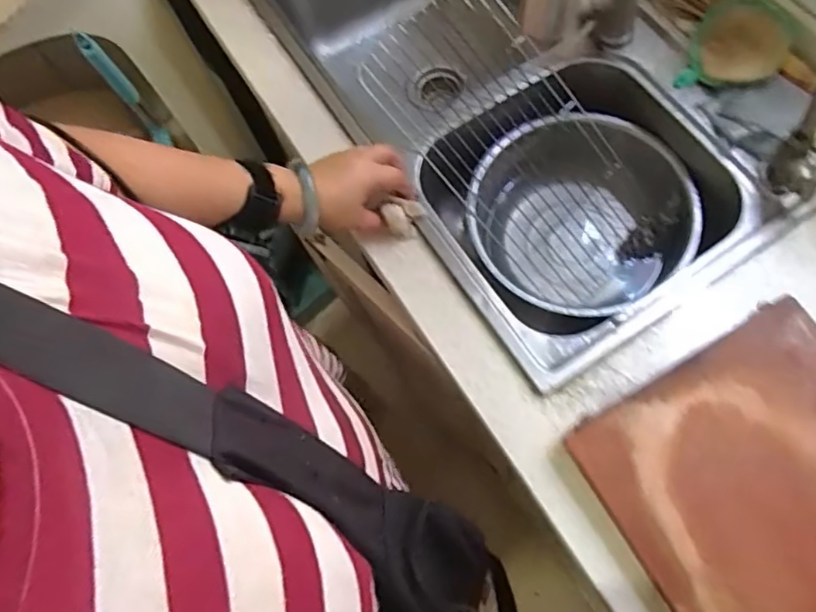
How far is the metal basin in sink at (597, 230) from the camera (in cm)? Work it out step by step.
Endpoints: (463, 216), (702, 216)
Real size ≈ 31.6 cm
Apparent size = 702 - 463 = 239 px
Focal length ≈ 600 px
Depth = focal length * real size / apparent size = 600 * 31.6 / 239 = 79.3 cm
